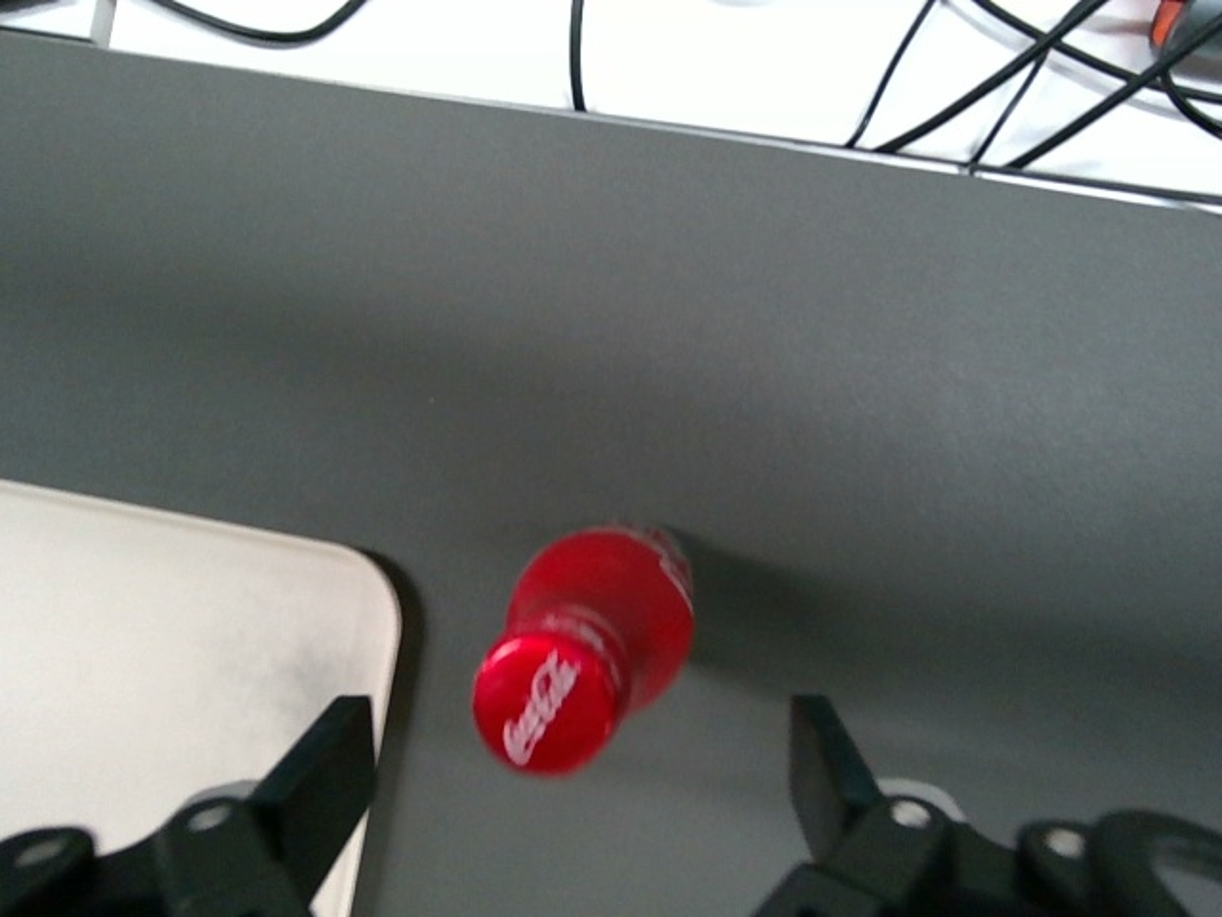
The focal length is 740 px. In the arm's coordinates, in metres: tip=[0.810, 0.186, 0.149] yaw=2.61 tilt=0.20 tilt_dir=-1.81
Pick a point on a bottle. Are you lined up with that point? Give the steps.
Bottle: pixel (596, 640)
Spot straight below the gripper: (573, 712)
Gap right in the image ≈ 0.007 m
Gap up in the image ≈ 0.019 m
Image right, in the arm's axes = (cos(yaw), sin(yaw)) = (cos(2.61), sin(2.61)) = (-0.862, 0.507)
Image up, in the arm's axes = (-sin(yaw), cos(yaw)) = (-0.507, -0.862)
Move = gap right * image right + gap up * image up = 0.007 * (-0.862, 0.507) + 0.019 * (-0.507, -0.862) = (-0.016, -0.013) m
Target = tip + move = (0.810, 0.186) + (-0.016, -0.013) = (0.794, 0.173) m
Length of the move = sqrt((-0.016)^2 + (-0.013)^2) = 0.021 m
Lined up (within 0.02 m)? 0.021 >= 0.02, so no
